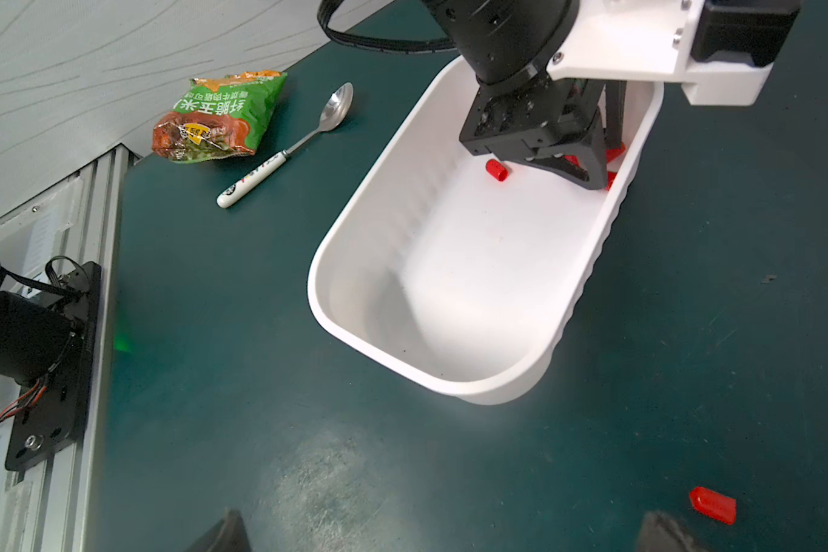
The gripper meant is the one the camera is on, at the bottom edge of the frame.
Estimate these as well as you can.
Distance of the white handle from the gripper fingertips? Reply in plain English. The white handle is located 44.0 centimeters from the end effector's fingertips.
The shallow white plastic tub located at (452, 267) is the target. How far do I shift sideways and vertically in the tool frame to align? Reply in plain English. To line the gripper up with the shallow white plastic tub located at (452, 267) in its own frame, it should move 1.2 centimeters right and 2.6 centimeters down.
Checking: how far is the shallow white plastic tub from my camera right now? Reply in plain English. From the viewpoint of this photo, the shallow white plastic tub is 32.1 centimeters away.
